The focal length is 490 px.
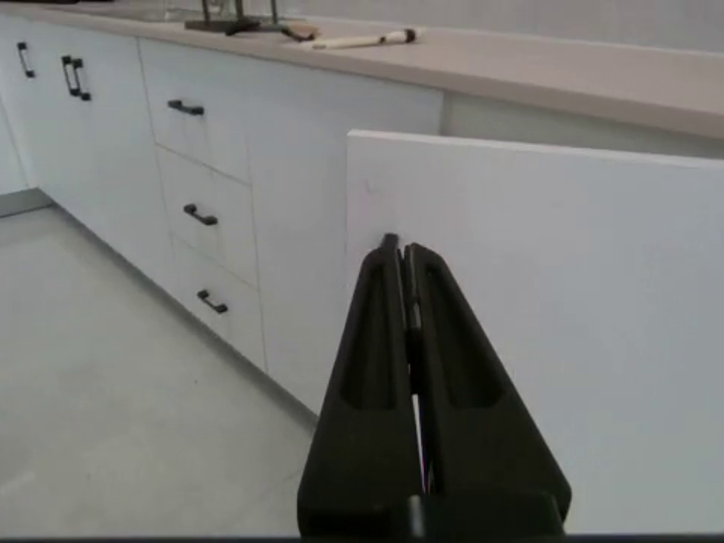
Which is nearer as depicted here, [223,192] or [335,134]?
[335,134]

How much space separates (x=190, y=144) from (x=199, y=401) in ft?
1.882

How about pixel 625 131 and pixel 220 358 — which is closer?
pixel 625 131

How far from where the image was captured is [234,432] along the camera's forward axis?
1.041m

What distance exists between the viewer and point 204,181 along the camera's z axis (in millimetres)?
1062

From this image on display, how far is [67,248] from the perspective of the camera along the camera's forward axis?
69.76 inches

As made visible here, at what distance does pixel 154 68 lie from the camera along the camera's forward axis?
1056 millimetres

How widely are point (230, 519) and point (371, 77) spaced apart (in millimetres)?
775

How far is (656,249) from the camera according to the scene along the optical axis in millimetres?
400

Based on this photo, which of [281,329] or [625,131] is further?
[281,329]

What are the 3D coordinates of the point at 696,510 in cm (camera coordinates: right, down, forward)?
(32.0, 22.9, 46.2)

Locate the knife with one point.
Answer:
(364, 41)

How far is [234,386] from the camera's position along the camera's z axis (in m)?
1.153

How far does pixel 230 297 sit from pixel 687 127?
0.968 meters

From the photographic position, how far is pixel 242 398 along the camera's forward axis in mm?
1120

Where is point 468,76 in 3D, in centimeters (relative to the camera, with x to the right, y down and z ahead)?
(10.8, -19.9, 49.9)

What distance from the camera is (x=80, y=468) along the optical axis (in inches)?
38.63

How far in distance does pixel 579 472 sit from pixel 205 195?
0.887 m
